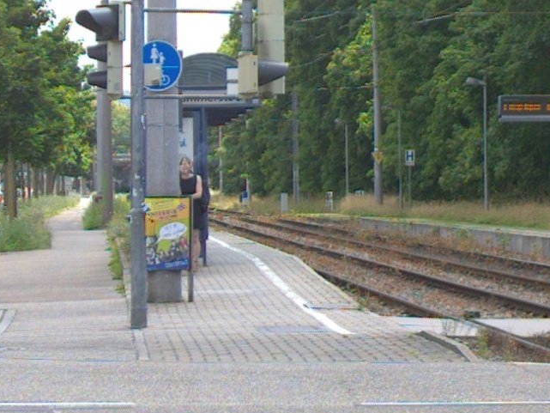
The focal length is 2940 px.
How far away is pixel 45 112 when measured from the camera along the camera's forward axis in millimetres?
70593

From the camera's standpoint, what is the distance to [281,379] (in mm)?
21319

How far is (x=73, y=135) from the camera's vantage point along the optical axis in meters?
72.3

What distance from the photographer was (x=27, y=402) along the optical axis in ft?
61.9

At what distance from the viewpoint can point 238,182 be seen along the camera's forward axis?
4216 centimetres

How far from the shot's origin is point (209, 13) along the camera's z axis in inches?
1170

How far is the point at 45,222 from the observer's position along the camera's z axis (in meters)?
68.3

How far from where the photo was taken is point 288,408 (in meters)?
18.5

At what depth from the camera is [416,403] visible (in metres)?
19.0
